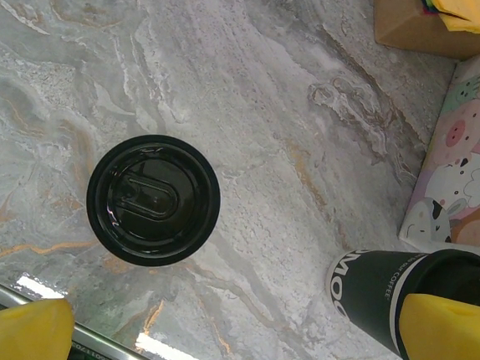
**Question:** So if I just push forward from here, do I pass within 3 centimeters of the black lid at pixel (154, 191)? Return a boolean.
**Answer:** False

**Question:** How far does the arm still need to advance before the fingertips are even with the black lid at pixel (154, 191)? Answer in centimetres. Digits only.
**Answer:** 14.7

